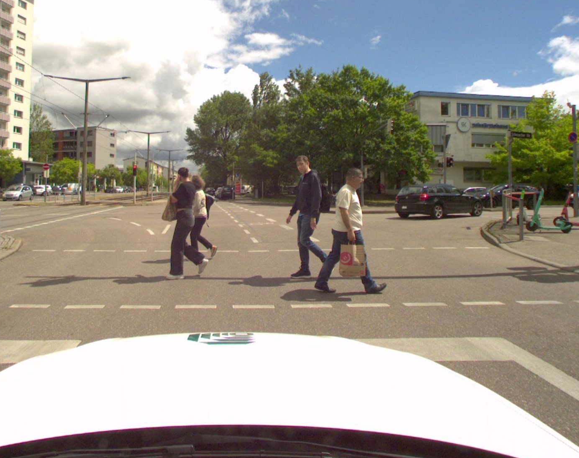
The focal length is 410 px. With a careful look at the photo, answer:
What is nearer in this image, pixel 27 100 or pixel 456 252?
pixel 456 252

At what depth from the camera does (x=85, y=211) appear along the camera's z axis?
2265cm

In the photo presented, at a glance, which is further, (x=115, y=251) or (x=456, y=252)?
(x=456, y=252)

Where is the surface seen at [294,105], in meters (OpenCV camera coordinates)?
(0.33, -11.56, 38.18)

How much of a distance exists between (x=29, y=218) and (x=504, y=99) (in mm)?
44846

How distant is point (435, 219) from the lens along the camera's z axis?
16869mm

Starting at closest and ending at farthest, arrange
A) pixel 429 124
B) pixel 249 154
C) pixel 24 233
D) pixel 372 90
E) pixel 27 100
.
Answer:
pixel 24 233 < pixel 372 90 < pixel 429 124 < pixel 249 154 < pixel 27 100

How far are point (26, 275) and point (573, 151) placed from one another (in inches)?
1705

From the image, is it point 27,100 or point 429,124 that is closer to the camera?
point 429,124

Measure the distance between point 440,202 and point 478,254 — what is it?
900cm

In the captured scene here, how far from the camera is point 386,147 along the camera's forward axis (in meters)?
32.9

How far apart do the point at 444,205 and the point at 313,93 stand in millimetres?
22348

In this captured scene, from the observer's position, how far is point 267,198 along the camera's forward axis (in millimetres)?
44263

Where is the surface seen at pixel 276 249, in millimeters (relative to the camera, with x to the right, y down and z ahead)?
(-378, 439, 9592)

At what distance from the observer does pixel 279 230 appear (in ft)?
43.7

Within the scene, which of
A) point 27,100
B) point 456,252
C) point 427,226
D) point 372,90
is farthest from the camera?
point 27,100

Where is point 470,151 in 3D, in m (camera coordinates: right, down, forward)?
(17.33, -7.81, 43.44)

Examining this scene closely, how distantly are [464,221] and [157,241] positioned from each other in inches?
438

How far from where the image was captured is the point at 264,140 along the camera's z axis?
45768 mm

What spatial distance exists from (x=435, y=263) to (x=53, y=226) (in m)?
12.7

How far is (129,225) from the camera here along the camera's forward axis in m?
14.2

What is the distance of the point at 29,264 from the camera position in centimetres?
701

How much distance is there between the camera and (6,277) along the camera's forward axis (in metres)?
5.95
